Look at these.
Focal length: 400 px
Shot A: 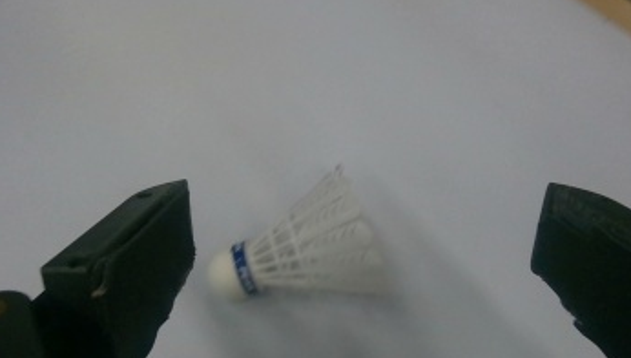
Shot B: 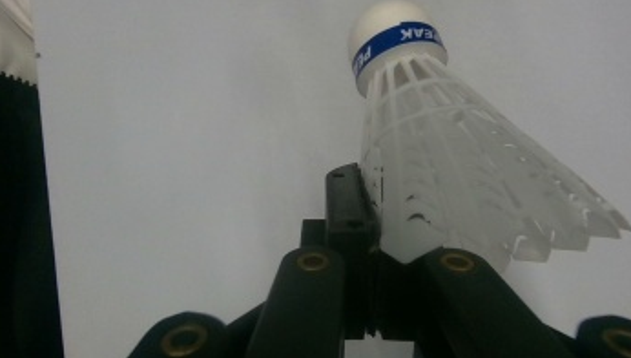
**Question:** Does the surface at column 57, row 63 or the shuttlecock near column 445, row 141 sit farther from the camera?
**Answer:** The surface at column 57, row 63

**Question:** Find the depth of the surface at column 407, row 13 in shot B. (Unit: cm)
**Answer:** Roughly 8.3 centimetres

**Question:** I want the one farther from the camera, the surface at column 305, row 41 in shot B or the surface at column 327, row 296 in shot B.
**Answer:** The surface at column 305, row 41 in shot B

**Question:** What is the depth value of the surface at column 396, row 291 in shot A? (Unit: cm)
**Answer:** Roughly 20.9 centimetres

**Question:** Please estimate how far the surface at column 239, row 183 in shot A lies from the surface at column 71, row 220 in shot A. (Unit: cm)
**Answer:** Roughly 8.9 centimetres

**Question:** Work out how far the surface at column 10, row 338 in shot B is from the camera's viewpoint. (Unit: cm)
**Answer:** Roughly 17.7 centimetres

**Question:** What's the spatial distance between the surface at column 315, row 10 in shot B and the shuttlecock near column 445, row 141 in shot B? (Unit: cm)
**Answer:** Roughly 15.0 centimetres

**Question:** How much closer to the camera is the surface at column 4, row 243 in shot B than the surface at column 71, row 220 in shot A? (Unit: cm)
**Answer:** 2.7 centimetres

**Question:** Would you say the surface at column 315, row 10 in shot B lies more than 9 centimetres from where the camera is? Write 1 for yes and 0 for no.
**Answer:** 1

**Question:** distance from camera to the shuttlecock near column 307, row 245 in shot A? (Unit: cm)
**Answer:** Roughly 17.2 centimetres

